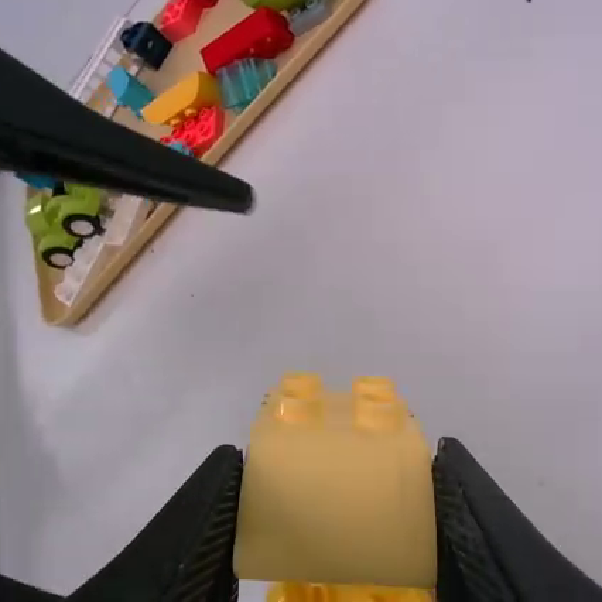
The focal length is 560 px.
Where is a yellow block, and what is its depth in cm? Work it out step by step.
Position in the image: (337, 478)
Endpoints: (243, 474), (431, 484)
Size in the image = √((431 - 243)² + (484 - 474)²) = 188 px
Physical size ≈ 3.0 cm
Depth = focal length · physical size / size in the image = 560 · 3.0 / 188 = 8.9 cm
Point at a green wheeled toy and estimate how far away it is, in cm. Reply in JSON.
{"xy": [61, 219], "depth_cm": 43.8}
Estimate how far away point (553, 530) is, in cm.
19.0
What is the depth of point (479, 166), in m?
0.272
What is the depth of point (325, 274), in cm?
30.2
